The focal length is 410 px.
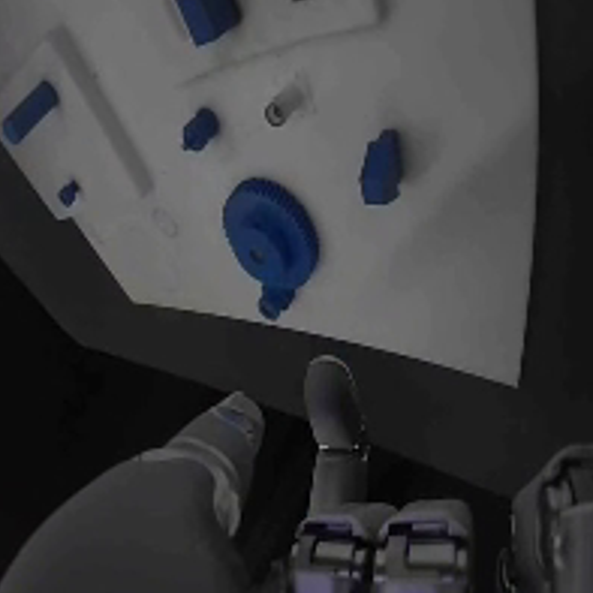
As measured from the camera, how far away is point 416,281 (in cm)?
22.3

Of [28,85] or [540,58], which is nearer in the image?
[540,58]

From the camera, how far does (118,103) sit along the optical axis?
246mm

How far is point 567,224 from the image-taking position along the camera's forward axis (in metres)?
0.163

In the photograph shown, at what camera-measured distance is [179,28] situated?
7.23 inches

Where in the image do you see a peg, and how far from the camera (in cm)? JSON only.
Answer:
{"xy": [380, 170], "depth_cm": 16.6}

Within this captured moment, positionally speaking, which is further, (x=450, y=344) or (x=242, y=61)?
(x=450, y=344)

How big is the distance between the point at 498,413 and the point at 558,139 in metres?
0.156

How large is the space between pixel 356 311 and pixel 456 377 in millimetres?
73

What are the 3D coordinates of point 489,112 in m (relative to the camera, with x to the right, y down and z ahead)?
(0.073, -0.061, 0.151)

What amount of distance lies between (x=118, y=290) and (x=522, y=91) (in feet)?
1.370

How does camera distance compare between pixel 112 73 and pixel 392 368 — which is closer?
pixel 112 73

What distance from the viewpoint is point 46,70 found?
23.0 cm

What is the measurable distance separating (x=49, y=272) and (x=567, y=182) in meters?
0.574

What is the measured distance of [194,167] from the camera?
0.255m

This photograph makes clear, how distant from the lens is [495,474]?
0.288 meters

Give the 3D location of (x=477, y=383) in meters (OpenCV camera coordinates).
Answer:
(0.116, 0.039, 0.250)

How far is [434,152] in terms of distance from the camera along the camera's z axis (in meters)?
0.174
